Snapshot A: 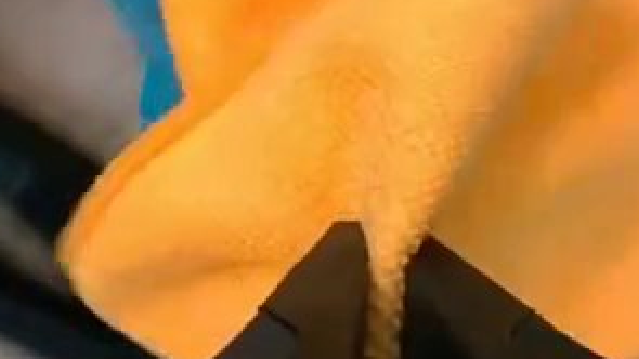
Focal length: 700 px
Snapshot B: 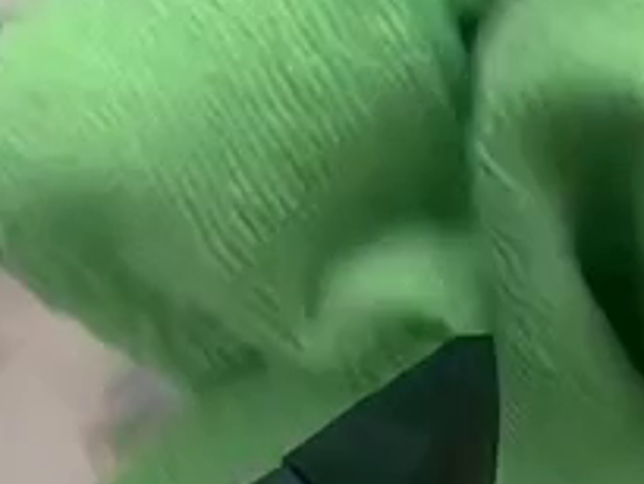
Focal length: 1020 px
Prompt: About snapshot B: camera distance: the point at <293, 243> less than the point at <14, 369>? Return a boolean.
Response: True

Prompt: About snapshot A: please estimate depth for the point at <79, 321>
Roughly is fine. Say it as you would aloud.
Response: Two hundred forty-six millimetres

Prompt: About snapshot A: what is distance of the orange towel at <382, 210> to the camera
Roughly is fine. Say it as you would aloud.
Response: One hundred millimetres

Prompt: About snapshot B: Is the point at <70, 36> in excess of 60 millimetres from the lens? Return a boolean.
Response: True

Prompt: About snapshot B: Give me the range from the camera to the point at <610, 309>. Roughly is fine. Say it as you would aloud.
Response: One hundred thirty-eight millimetres

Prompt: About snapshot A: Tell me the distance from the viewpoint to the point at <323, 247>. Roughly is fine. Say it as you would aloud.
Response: Ninety-four millimetres

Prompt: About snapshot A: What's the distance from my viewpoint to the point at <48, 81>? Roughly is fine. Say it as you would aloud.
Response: Two hundred twenty-eight millimetres

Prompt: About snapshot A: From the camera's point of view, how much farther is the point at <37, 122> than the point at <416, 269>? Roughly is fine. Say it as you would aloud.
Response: One hundred forty-five millimetres

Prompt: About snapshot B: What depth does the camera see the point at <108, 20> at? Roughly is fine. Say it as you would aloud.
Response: One hundred forty-three millimetres

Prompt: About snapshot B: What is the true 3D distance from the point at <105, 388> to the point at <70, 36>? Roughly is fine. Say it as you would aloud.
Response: One hundred twenty-eight millimetres

